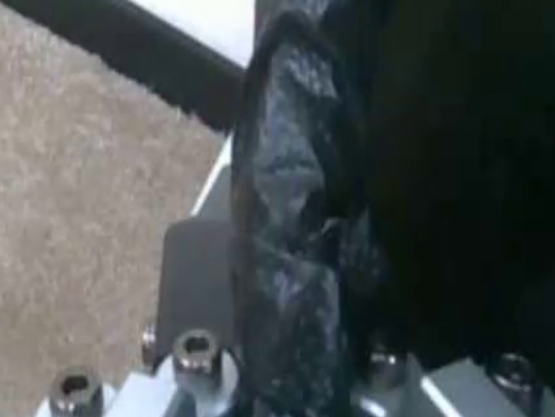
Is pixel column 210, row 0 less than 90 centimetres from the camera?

Yes

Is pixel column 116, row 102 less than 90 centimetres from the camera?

Yes

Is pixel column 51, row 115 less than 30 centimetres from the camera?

No

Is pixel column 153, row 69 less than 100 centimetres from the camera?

Yes

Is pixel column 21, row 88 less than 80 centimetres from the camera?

Yes

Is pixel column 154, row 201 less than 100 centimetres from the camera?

Yes

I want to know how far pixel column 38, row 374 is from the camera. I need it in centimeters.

Roughly 39 centimetres

